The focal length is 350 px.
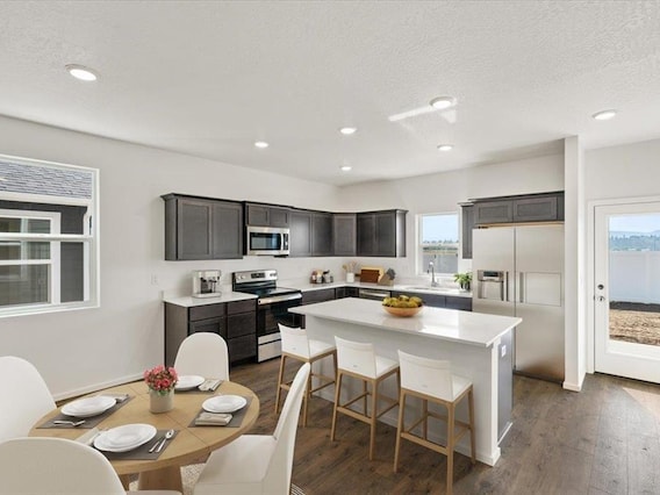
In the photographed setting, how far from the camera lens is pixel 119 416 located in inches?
71.8

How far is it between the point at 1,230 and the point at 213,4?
317 centimetres

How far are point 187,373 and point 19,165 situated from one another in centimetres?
275

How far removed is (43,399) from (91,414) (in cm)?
54

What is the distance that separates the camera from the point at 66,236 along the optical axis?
3748mm

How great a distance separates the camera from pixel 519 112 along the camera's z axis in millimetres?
3004

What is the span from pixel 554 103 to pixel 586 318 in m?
2.77

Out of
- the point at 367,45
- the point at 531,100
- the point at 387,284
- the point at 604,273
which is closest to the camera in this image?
the point at 367,45

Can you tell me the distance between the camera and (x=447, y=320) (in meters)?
2.96

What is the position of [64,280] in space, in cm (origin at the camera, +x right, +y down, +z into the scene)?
(-277, 35, 382)

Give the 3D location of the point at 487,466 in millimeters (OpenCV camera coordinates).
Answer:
(1097, 1522, 2414)

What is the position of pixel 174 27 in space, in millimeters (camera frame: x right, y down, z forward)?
(-827, -1179, 1928)

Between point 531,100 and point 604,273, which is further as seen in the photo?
point 604,273

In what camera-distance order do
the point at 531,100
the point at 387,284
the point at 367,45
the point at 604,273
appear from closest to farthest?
the point at 367,45 → the point at 531,100 → the point at 604,273 → the point at 387,284

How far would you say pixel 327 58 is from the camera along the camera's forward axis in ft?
7.21

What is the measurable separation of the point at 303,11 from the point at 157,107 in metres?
1.83

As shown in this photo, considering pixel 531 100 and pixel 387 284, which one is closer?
pixel 531 100

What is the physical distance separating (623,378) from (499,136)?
314 centimetres

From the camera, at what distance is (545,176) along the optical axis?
4533 millimetres

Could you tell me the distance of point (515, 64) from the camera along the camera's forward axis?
2208mm

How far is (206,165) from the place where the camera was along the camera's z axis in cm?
486

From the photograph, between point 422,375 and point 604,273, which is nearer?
point 422,375

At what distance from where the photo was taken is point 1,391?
1.90 m
